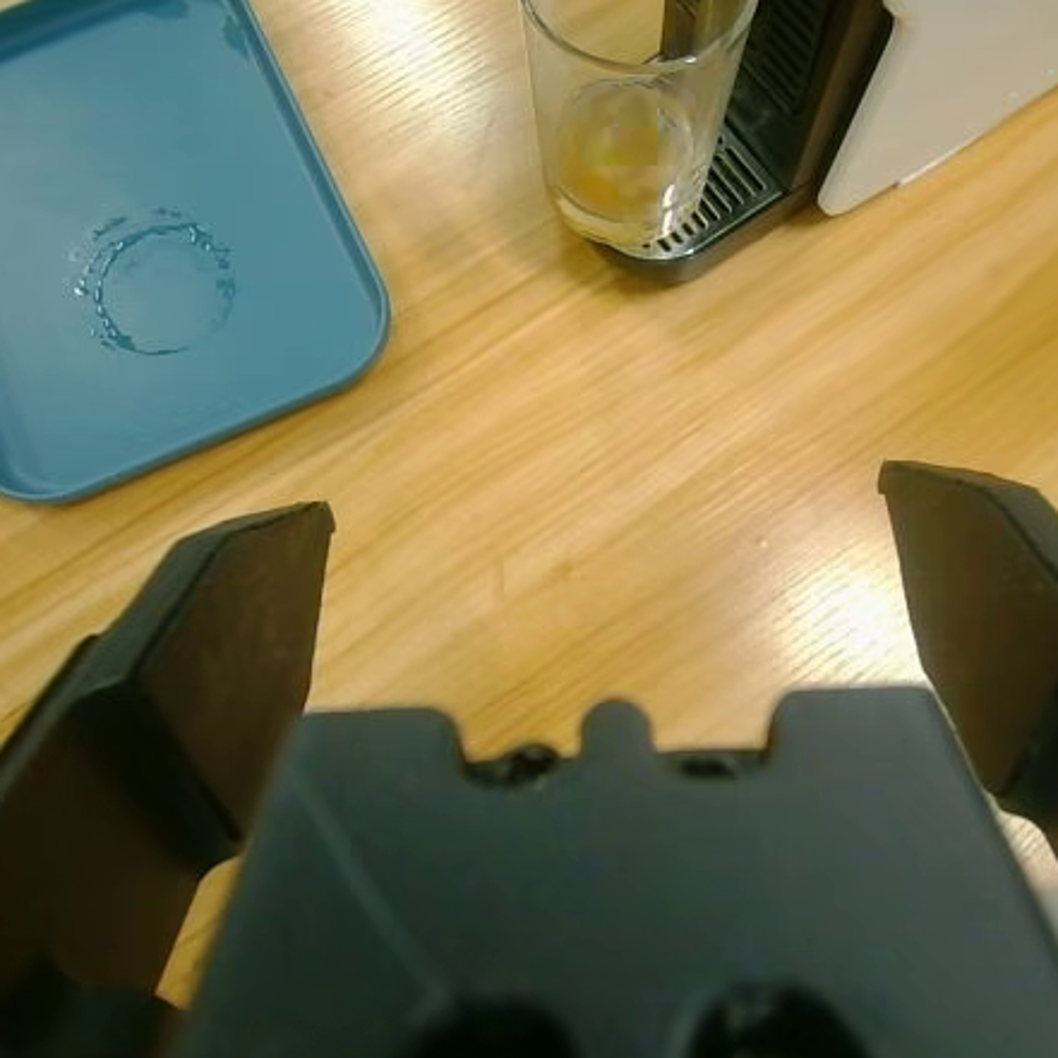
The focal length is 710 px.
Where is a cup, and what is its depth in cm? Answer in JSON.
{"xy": [636, 20], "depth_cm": 28.5}
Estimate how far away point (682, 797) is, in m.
0.051
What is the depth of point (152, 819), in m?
0.079
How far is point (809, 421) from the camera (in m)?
0.295
